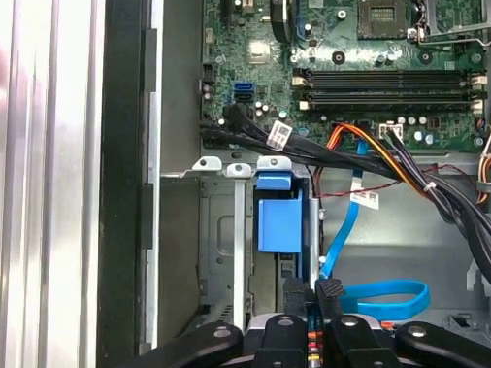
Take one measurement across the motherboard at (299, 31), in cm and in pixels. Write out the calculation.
Physical size ≈ 22.0 cm
Endpoints: (205, 31), (465, 31)
Size in pixels = 465 − 205 = 260 px
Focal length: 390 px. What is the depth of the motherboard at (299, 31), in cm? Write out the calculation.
Distance = focal length × physical size / size in pixels = 390 × 22.0 / 260 = 33.0 cm
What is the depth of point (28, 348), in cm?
35.8
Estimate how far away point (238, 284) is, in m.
0.195
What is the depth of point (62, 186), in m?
0.365
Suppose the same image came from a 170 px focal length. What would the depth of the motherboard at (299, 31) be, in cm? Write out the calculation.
Distance = focal length × physical size / size in pixels = 170 × 22.0 / 260 = 14.4 cm
